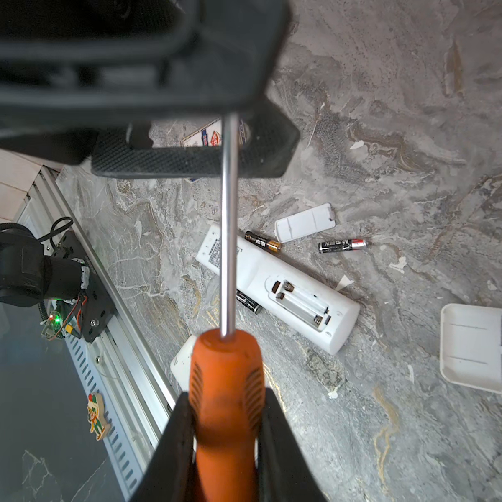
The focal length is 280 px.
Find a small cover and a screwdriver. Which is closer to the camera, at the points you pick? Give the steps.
Small cover: pixel (305, 222), depth ≈ 29.4 cm
Screwdriver: pixel (227, 278), depth ≈ 8.5 cm
Compare the depths: 8.5 < 29.4
Answer: screwdriver
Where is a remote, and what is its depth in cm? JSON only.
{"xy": [264, 269], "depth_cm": 28.9}
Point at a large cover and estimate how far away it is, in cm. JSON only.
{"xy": [472, 347], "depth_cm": 20.9}
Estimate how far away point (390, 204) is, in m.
0.258
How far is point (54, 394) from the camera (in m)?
0.457
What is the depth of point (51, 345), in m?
0.486
